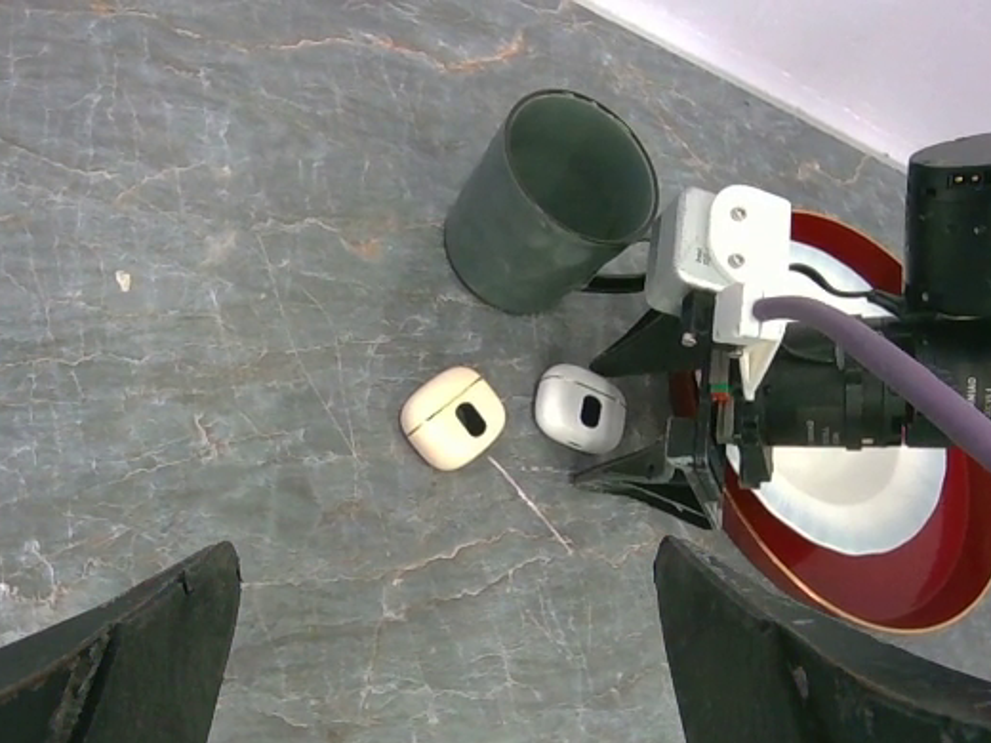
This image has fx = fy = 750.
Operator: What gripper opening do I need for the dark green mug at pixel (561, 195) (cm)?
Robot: 8 cm
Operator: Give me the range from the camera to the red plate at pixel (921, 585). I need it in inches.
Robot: 20 in
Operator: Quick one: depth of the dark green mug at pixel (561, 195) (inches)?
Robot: 17 in
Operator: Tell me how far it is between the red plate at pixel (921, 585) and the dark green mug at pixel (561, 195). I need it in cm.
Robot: 36 cm
